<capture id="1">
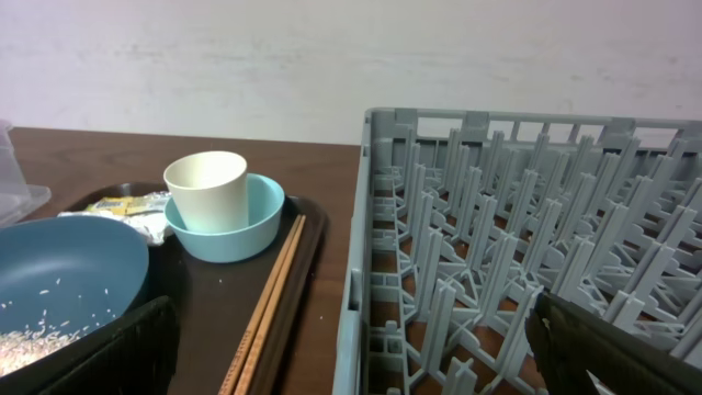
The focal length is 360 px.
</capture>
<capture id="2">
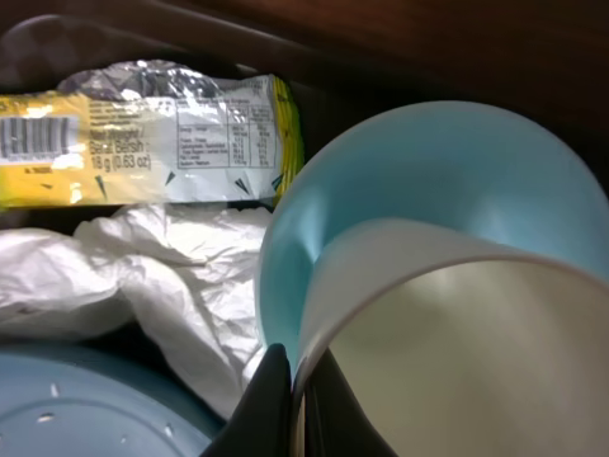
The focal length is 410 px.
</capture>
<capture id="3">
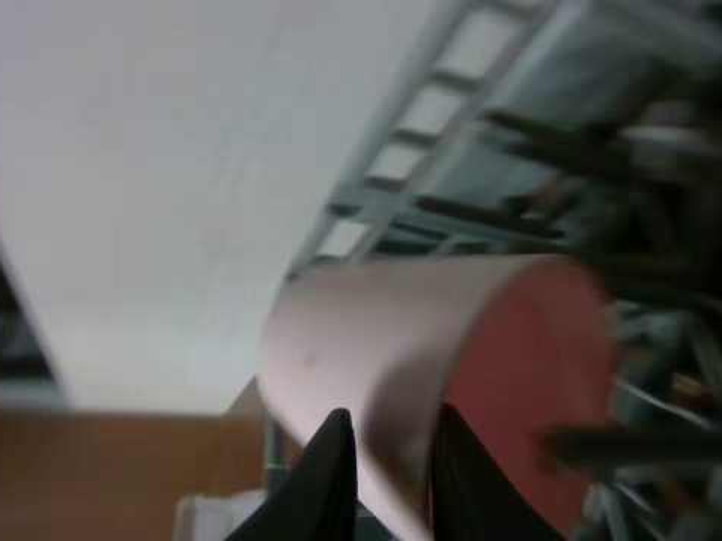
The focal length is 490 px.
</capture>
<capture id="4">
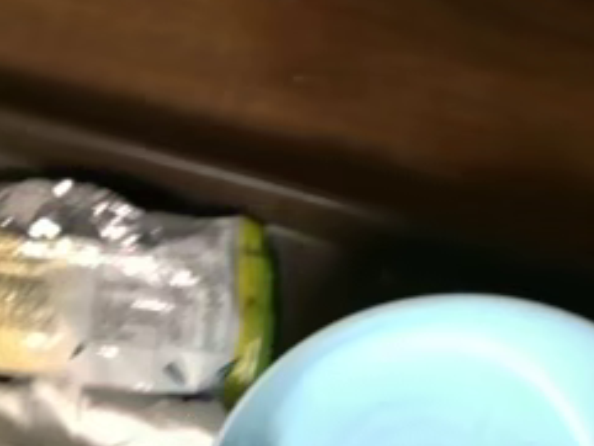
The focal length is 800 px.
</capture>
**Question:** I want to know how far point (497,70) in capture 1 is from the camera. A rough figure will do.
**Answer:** It's about 54 cm away.

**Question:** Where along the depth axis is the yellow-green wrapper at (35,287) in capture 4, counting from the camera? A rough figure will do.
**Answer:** It's about 21 cm away.

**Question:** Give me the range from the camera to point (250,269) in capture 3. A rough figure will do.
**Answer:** I'd estimate 58 cm.

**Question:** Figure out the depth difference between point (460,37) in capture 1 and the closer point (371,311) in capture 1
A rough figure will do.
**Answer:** Estimated 23 cm.

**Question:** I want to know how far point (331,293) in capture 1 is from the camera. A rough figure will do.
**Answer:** Approximately 32 cm.

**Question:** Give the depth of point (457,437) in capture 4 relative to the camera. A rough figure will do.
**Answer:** Roughly 23 cm from the viewpoint.

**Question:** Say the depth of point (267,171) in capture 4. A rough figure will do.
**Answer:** 23 cm.

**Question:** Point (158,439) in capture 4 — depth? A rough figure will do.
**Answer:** 21 cm from the camera.

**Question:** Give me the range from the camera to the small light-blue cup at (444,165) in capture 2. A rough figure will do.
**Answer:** About 14 cm from the camera.

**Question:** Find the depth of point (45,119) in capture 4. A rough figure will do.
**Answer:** About 23 cm.

